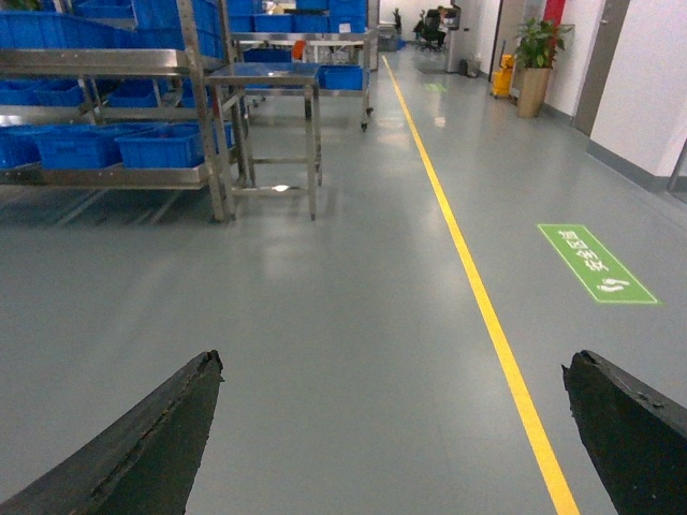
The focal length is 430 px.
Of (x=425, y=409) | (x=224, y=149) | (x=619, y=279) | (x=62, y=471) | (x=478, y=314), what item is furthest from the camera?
(x=224, y=149)

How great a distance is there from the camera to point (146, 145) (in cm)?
212.3

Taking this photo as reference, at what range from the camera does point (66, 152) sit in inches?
86.06

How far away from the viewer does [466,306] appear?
70.72 inches

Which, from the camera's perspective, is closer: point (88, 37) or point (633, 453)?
point (633, 453)

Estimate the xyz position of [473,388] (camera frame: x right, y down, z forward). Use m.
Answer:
(0.404, 0.399, 1.410)

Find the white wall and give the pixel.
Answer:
(644,85)

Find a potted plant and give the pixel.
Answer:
(534, 63)

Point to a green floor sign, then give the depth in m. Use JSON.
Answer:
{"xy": [596, 263], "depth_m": 2.118}

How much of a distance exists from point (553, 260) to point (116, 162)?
7.689 feet

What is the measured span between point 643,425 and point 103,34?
276.5cm

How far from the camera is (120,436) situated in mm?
70

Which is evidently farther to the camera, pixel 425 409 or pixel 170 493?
pixel 425 409

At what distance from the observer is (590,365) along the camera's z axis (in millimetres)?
93

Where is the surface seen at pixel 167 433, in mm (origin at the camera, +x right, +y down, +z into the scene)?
(-32, 29, 75)

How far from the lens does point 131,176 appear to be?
218.3cm

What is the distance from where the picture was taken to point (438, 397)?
1.378 m

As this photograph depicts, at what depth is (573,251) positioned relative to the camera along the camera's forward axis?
7.257ft

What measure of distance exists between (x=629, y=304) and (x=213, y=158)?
210.5cm

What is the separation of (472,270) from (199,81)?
158.9cm
